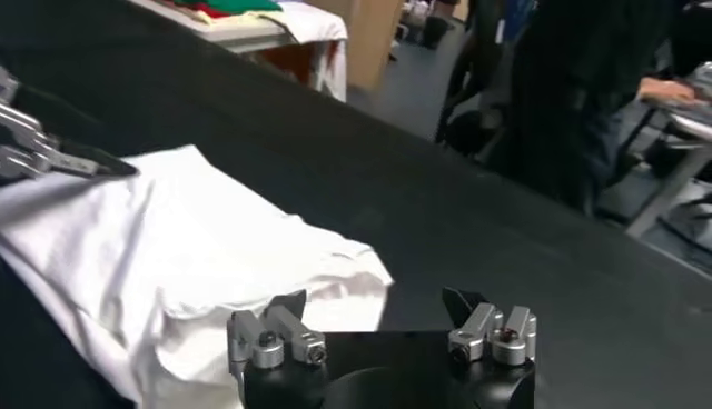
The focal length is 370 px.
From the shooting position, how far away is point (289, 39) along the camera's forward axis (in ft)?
3.419

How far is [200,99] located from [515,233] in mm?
462

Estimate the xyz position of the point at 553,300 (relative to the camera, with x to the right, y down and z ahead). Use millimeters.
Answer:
(211, 97, 395)

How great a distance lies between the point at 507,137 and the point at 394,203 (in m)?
0.806

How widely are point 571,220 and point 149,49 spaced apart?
0.706 metres

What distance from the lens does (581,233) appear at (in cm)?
51.6

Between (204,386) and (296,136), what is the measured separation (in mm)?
353

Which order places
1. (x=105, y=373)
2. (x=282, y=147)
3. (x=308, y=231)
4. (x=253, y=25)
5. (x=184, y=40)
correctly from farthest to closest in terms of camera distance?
(x=253, y=25) → (x=184, y=40) → (x=282, y=147) → (x=308, y=231) → (x=105, y=373)

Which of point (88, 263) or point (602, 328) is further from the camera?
point (602, 328)

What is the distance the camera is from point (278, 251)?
0.311 meters

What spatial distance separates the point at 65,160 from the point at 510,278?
0.412m

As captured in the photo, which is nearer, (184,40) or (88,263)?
(88,263)

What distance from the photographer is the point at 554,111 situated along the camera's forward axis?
3.210 ft

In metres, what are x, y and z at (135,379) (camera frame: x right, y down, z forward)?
(-0.132, 0.100, 0.214)

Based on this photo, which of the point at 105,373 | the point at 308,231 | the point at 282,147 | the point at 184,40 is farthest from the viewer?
the point at 184,40

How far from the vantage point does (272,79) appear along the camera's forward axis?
2.039 feet

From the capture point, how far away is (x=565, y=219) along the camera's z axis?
1.762 feet

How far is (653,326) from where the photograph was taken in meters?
0.409

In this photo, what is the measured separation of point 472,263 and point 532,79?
0.785m

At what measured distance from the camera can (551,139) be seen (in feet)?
3.323

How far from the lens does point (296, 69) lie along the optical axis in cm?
132.6

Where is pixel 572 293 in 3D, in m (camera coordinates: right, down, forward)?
(0.242, 0.095, 0.413)

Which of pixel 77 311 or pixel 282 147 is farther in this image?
pixel 282 147
